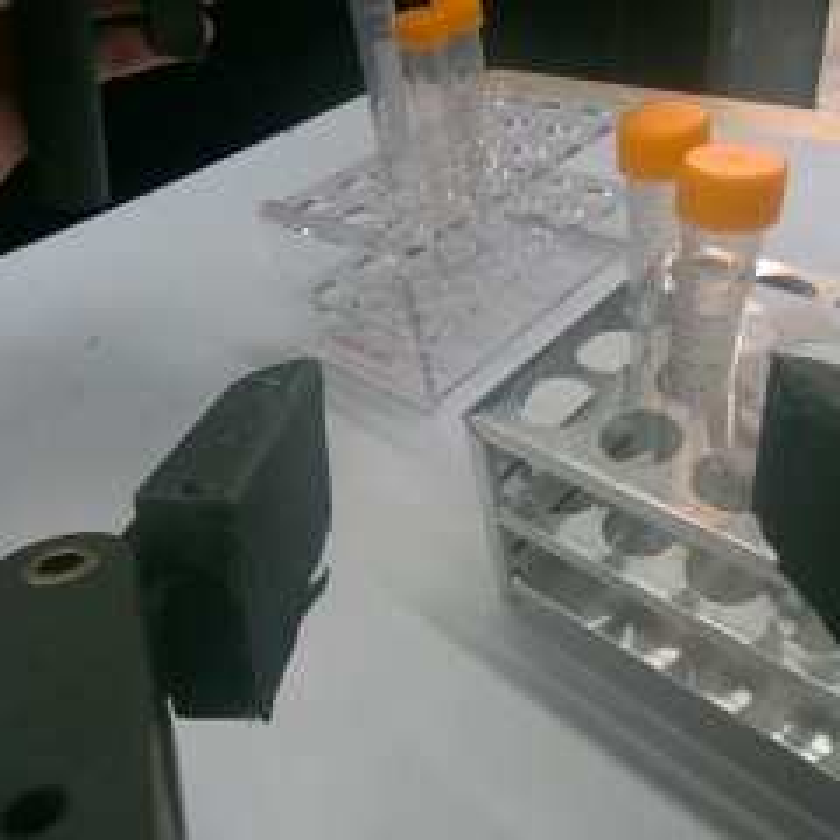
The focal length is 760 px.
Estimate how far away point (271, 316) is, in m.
0.377
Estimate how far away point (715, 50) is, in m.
1.463
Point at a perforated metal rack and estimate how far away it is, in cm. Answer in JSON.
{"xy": [617, 467], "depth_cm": 16.7}
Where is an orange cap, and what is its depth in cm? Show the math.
Position in the image: (663, 127)
Edge pixels: (617, 141), (705, 141)
Span in pixels = 705 − 617 = 88 px
Real span ≈ 1.9 cm
Distance = focal length × real span / span in pixels = 760 × 1.9 / 88 = 16.4 cm
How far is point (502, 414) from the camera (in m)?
0.185
